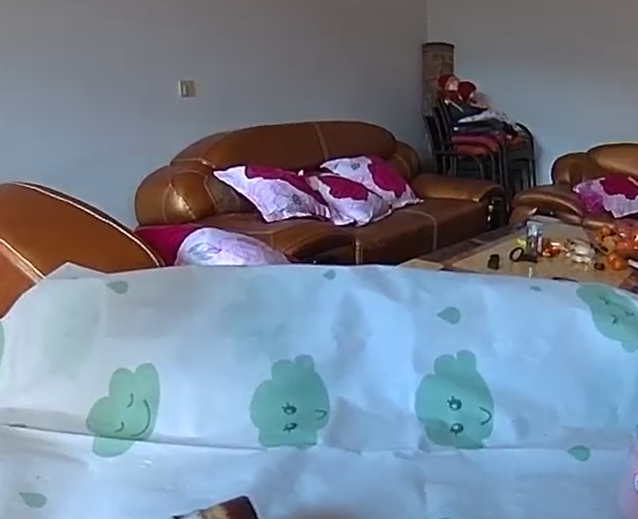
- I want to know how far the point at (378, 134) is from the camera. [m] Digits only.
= 3.716
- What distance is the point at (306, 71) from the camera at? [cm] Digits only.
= 351.0
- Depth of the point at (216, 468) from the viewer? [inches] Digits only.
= 10.5
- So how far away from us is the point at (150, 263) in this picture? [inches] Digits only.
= 46.6
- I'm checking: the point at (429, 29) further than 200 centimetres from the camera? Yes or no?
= yes
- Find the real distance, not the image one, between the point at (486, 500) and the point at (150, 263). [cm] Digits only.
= 104.1
